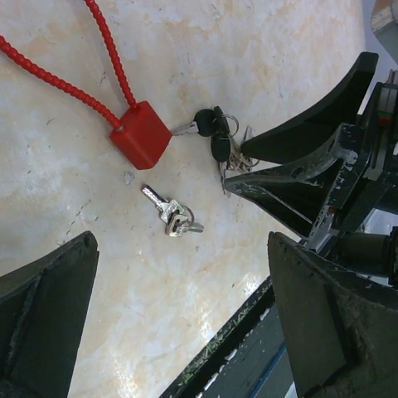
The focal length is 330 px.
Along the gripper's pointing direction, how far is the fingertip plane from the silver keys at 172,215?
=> 66 mm.
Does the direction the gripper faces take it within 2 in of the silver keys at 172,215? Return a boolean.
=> False
